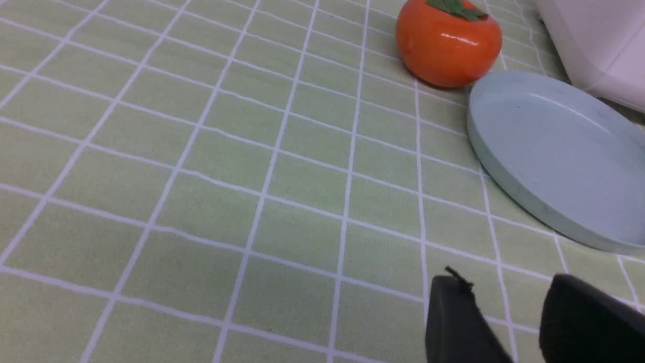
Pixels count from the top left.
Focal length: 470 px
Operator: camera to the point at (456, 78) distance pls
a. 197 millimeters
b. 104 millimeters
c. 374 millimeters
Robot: c
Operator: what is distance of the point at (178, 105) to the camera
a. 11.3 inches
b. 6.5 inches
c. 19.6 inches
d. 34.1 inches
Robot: a
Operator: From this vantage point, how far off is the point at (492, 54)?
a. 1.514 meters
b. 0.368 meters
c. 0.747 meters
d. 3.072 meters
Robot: b
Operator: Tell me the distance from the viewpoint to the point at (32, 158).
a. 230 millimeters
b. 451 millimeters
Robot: a
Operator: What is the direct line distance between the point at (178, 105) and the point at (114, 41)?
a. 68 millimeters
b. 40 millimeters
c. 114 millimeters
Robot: a
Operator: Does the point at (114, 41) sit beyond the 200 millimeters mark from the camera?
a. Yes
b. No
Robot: a
